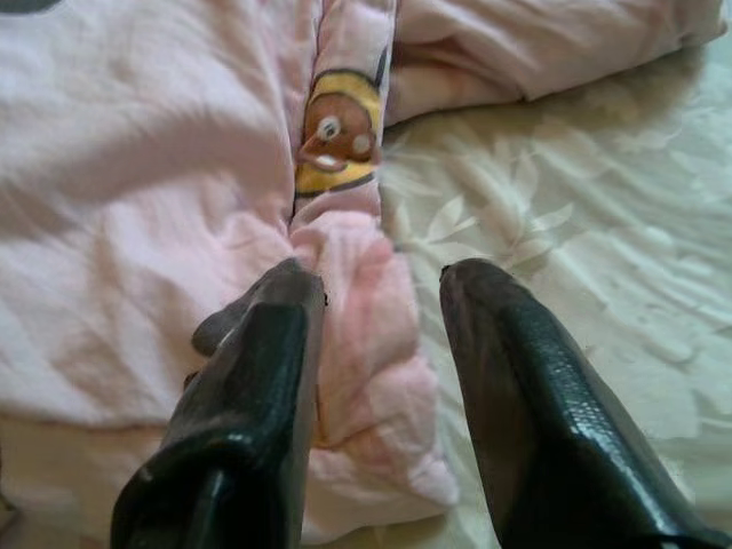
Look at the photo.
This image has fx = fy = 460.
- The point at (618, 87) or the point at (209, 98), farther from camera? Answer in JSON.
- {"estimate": "point at (618, 87)"}
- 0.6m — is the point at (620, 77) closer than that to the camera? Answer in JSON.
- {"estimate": true}
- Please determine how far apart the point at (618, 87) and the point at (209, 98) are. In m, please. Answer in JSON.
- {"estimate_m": 0.285}
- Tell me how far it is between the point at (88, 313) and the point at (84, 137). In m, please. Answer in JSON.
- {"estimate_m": 0.080}
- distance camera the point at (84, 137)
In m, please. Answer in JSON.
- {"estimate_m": 0.197}
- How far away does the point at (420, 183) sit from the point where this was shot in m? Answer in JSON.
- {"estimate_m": 0.274}
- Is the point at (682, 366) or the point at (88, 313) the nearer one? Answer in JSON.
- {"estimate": "point at (88, 313)"}
